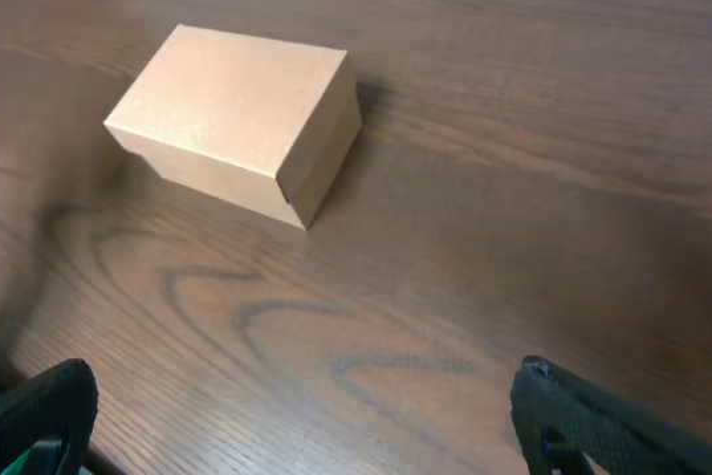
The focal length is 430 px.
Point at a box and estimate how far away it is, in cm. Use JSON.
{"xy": [234, 114], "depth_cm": 36.1}
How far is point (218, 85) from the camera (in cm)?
38.1
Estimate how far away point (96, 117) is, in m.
0.565
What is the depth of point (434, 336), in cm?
34.4
